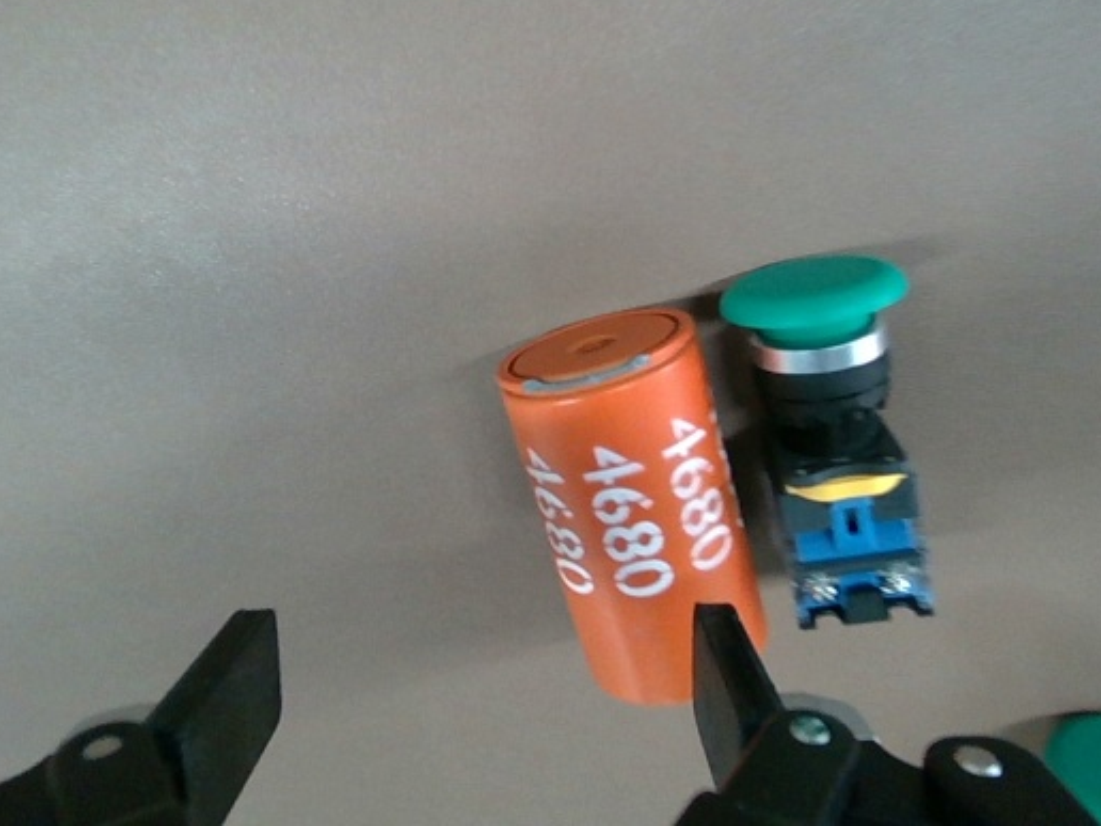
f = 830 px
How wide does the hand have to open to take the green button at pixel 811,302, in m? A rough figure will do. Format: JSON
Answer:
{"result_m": 0.04}
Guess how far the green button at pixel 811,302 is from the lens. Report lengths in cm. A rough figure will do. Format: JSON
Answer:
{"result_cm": 17}
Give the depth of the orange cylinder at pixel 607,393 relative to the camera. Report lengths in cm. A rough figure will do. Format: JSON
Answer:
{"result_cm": 17}
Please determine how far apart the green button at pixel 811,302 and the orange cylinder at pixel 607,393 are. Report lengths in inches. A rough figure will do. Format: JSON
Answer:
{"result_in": 2}
